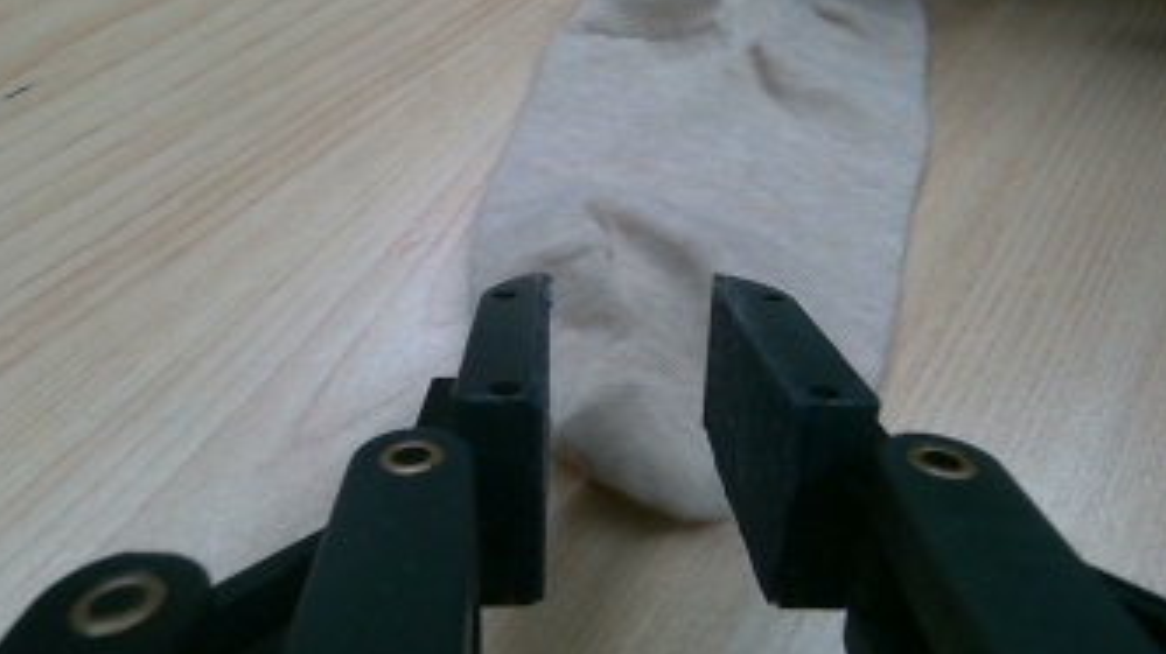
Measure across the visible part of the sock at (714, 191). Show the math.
True size ≈ 8.5 cm
Edges: (522, 108), (897, 272)
Apparent size = sqrt((897 - 522)^2 + (272 - 108)^2) = 409 px
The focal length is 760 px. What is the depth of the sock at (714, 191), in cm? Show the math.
Distance from the camera = focal length * true size / apparent size = 760 * 8.5 / 409 = 15.8 cm
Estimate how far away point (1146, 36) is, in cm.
20.0
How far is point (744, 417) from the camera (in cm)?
8.6
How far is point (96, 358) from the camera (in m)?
0.13
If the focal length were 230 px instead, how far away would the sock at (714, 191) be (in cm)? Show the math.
Distance from the camera = focal length * true size / apparent size = 230 * 8.5 / 409 = 4.8 cm
